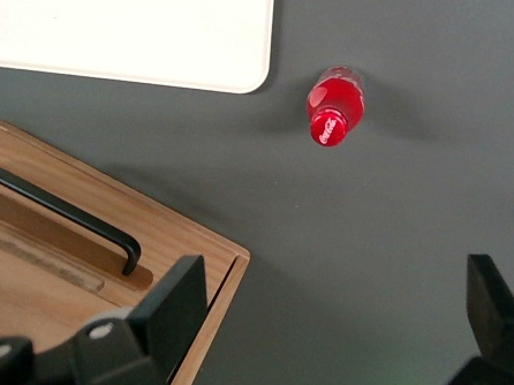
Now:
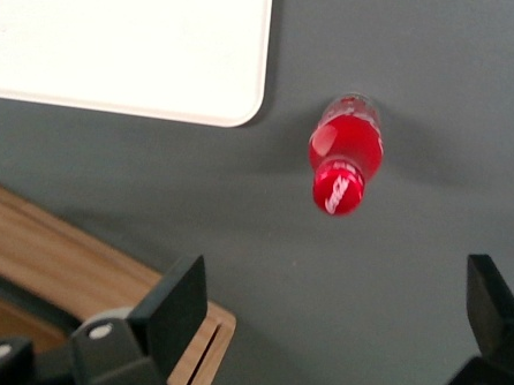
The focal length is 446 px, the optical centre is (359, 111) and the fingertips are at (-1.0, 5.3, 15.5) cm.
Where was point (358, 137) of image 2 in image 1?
[344, 94]
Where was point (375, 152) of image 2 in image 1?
[357, 106]
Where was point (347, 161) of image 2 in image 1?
[335, 108]
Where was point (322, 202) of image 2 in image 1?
[316, 137]
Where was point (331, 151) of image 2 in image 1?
[322, 102]
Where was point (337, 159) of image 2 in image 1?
[327, 107]
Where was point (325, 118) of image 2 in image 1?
[319, 82]
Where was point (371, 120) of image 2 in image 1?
[355, 82]
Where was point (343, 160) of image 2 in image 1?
[332, 107]
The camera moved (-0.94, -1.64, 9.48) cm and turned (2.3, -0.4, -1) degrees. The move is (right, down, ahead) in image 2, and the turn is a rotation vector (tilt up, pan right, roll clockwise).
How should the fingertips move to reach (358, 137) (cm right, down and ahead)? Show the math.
Same point in image 1: (344, 94)
Lens distortion: small
Without the rotation = (344, 94) rotated by (-2.3, 0.4, 1) degrees = (347, 112)
Disparity in y = 112 - 137 = -25 px
Pixels from centre = 112 - 111 = 1 px
Depth = (focal length * move down - pixels from centre * move ahead) / disparity = (446 * (-1.64) - 1 * 9.48) / (-25) = (-731.44 - 9.48) / (-25) = -740.92 / (-25) = 29.6 cm
Right of the camera = (x - centre x) * depth / focal length = (358 - 359) * 29.6 / 446 = -0.1 cm
Down from the camera = (y - centre y) * depth / focal length = (137 - 111) * 29.6 / 446 = 1.7 cm
Offset = (right, down, depth) - fingertips = (-0.1, 1.7, 29.6) - (-1.0, 5.3, 15.5) = (0.9, -3.6, 14.1) cm
If I closed now, would that point be between the fingertips? no
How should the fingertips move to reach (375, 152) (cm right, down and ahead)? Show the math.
Same point in image 1: (357, 106)
Lens distortion: small
Without the rotation = (357, 106) rotated by (-2.3, 0.4, 1) degrees = (360, 124)
Disparity in y = 124 - 152 = -28 px
Pixels from centre = 124 - 111 = 13 px
Depth = (focal length * move down - pixels from centre * move ahead) / disparity = (446 * (-1.64) - 13 * 9.48) / (-28) = (-731.44 - 123.24) / (-28) = -854.68 / (-28) = 30.5 cm
Right of the camera = (x - centre x) * depth / focal length = (375 - 359) * 30.5 / 446 = 1.1 cm
Down from the camera = (y - centre y) * depth / focal length = (152 - 111) * 30.5 / 446 = 2.8 cm
Offset = (right, down, depth) - fingertips = (1.1, 2.8, 30.5) - (-1.0, 5.3, 15.5) = (2.1, -2.5, 15.0) cm
If I closed now, would that point be between the fingertips? no
